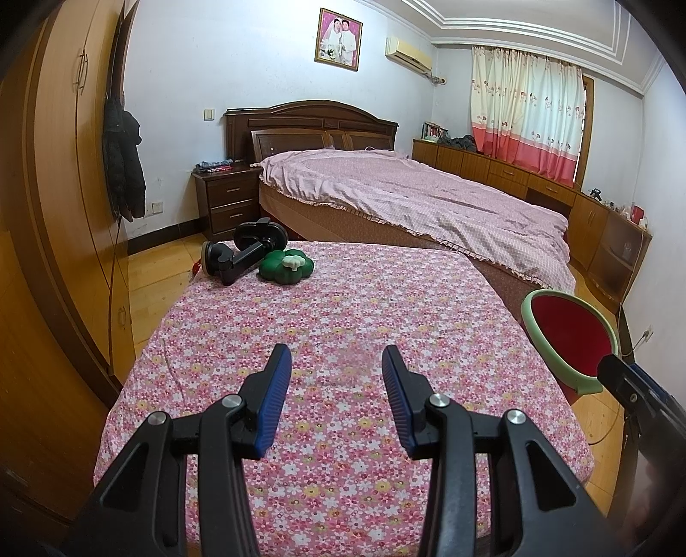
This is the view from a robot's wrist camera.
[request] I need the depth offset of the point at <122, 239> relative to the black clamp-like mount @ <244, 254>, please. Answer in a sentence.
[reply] The depth of the point at <122, 239> exceeds that of the black clamp-like mount @ <244, 254> by 32.1 in.
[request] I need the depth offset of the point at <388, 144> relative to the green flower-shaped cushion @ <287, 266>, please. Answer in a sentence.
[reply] The depth of the point at <388, 144> exceeds that of the green flower-shaped cushion @ <287, 266> by 93.5 in.
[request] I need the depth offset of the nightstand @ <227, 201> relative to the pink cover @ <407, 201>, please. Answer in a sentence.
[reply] The depth of the nightstand @ <227, 201> exceeds that of the pink cover @ <407, 201> by 19.2 in.
